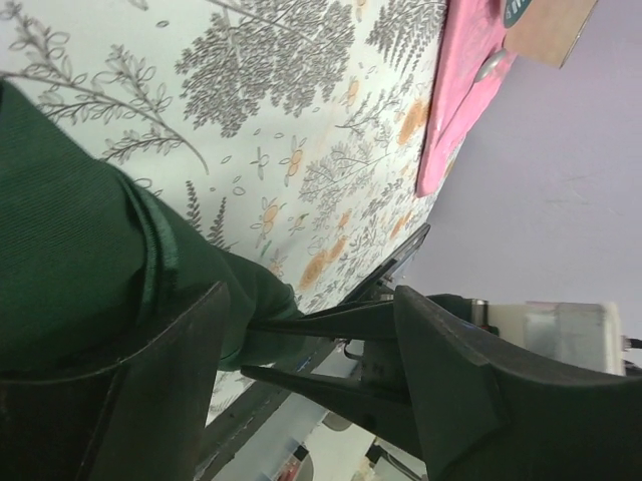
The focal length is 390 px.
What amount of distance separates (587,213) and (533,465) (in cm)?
75.3

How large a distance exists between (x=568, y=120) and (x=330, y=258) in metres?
0.528

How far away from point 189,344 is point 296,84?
13.8 centimetres

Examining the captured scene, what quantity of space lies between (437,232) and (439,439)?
0.762 meters

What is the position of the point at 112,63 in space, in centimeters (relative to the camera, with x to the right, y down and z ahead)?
(-5.8, -5.2, 11.2)

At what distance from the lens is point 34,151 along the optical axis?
0.079 metres

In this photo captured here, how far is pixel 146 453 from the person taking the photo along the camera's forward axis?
0.261ft

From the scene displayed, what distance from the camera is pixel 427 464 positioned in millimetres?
106

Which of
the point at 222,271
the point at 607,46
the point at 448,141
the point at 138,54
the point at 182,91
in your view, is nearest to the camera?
the point at 138,54

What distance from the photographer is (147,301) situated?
0.122m

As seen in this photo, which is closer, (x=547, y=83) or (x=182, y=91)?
(x=182, y=91)

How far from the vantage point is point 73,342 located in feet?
0.353

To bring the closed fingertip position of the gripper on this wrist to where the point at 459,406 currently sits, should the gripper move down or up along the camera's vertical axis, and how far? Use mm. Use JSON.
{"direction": "down", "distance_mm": 17}

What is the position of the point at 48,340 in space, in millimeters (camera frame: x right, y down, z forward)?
(-68, 25, 99)

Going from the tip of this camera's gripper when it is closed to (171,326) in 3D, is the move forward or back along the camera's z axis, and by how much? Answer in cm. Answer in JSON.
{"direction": "back", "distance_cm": 5.2}

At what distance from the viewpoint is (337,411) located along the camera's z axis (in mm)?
198

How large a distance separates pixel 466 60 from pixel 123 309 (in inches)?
17.09

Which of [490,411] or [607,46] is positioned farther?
[607,46]

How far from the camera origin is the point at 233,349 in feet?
0.651

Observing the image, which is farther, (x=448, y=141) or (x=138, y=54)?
(x=448, y=141)

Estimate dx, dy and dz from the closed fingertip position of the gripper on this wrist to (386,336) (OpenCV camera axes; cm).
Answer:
(3.8, 2.7, 4.4)

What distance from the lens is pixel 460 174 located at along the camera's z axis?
2.478 feet

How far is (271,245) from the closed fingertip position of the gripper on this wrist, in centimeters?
11.1

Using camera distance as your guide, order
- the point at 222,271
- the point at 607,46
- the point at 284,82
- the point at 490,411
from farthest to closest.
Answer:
1. the point at 607,46
2. the point at 284,82
3. the point at 222,271
4. the point at 490,411

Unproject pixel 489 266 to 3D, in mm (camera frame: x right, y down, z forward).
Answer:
(354, 44, 788)

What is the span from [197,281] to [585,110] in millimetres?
717

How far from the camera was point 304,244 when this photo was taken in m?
0.303
